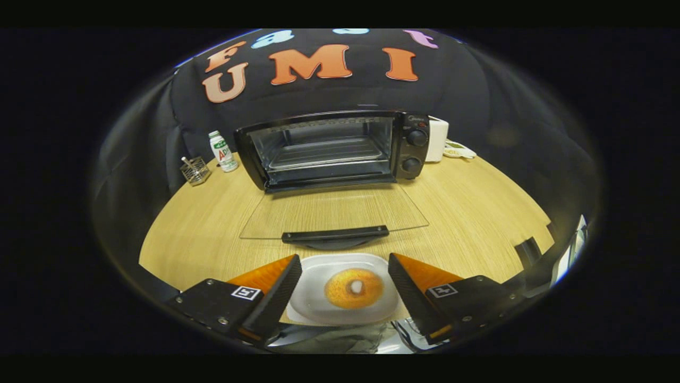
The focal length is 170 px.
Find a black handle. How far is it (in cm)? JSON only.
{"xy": [331, 240], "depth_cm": 23.2}
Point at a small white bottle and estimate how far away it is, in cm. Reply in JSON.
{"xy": [218, 144], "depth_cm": 45.9}
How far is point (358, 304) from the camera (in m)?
0.18
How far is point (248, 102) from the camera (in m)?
0.66
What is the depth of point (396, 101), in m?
0.70
